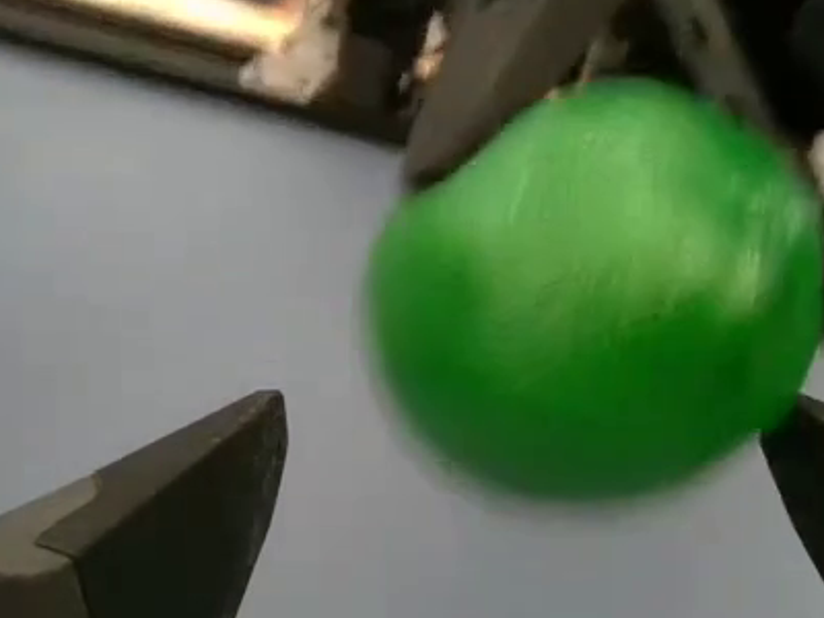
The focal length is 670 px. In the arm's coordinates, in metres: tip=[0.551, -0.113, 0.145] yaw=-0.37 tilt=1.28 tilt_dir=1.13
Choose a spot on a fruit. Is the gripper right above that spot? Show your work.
Fruit: pixel (602, 287)
Where the gripper would land: (518, 427)
Offset right in the image ~ 0.000 m
Offset up in the image ~ -0.010 m (measured in the arm's xy plane; from this camera angle, the point appears above the landing spot)
Image right, in the arm's axes = (cos(yaw), sin(yaw)) = (cos(-0.37), sin(-0.37)) = (0.932, -0.362)
Image up, in the arm's axes = (-sin(yaw), cos(yaw)) = (0.362, 0.932)
Move = offset right * image right + offset up * image up = 0.000 * (0.932, -0.362) + (-0.010) * (0.362, 0.932) = (-0.004, -0.009) m
Target = tip + move = (0.551, -0.113) + (-0.004, -0.009) = (0.547, -0.122) m
Distance to move = sqrt((-0.004)**2 + (-0.009)**2) = 0.010 m
Lined up (within 0.02 m)? 0.010 < 0.02, so yes
